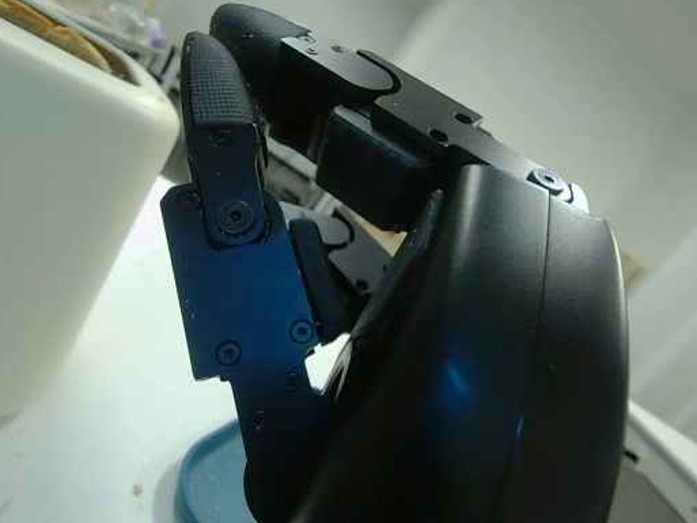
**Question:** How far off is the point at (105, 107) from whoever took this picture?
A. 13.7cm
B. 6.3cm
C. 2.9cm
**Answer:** A

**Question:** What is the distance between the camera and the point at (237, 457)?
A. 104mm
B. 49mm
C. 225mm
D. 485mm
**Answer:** C

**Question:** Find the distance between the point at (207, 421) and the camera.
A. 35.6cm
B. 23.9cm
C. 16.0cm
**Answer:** B

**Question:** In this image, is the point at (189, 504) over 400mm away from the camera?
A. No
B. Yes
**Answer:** A

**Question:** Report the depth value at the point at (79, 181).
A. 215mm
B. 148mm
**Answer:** B

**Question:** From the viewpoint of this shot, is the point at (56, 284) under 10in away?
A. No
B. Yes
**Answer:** B

